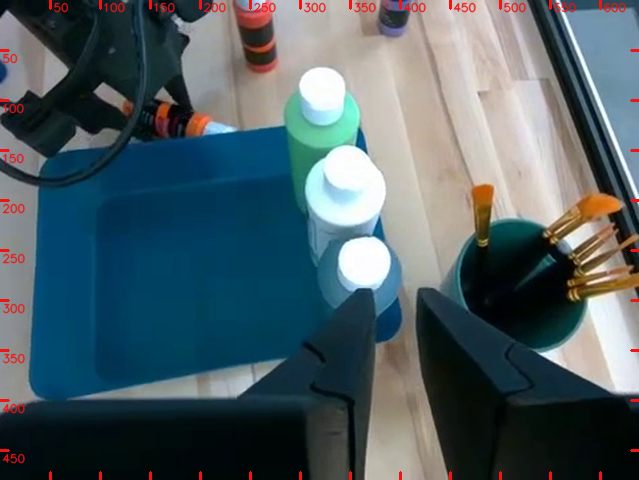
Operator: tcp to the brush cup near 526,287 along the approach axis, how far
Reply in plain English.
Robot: Looks like 18.1 centimeters.
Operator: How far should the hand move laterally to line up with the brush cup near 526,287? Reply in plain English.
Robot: It comes to 10.5 centimeters right.
